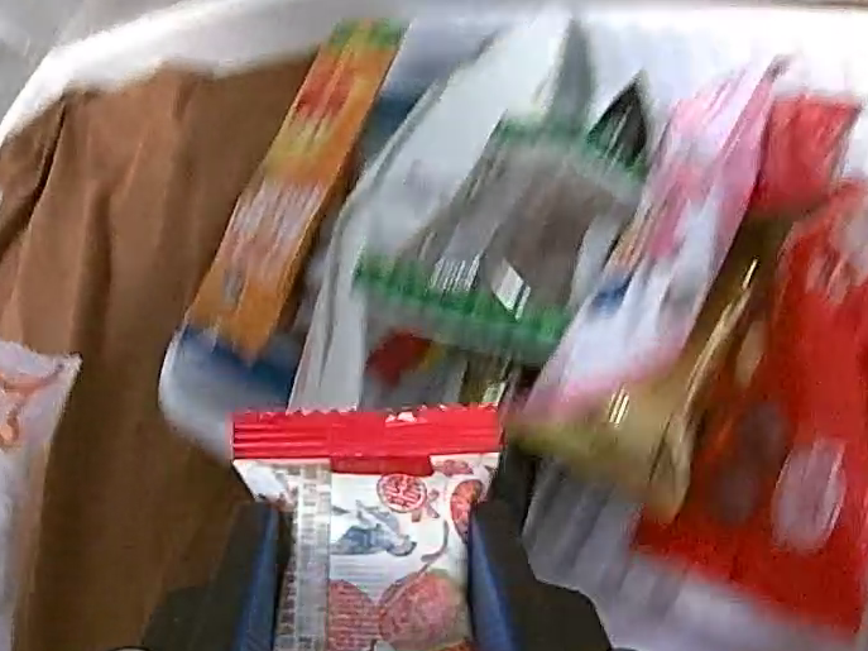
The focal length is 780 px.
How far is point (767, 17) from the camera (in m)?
0.21
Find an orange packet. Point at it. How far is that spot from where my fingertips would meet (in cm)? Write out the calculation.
Where the fingertips would meet: at (376, 540), depth ≈ 12.9 cm
Orange packet: at (243, 298), depth ≈ 26.4 cm
Ahead = object depth - fingertip depth = 26.4 - 12.9 = 13.5 cm
Right of the fingertips ≈ -4.5 cm
Down from the fingertips ≈ -4.6 cm
Distance = sqrt(ahead^2 + right^2 + down^2) = sqrt(13.5^2 + (-4.5)^2 + (-4.6)^2) = 15.0 cm
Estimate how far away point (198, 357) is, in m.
0.30
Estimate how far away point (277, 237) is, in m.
0.26
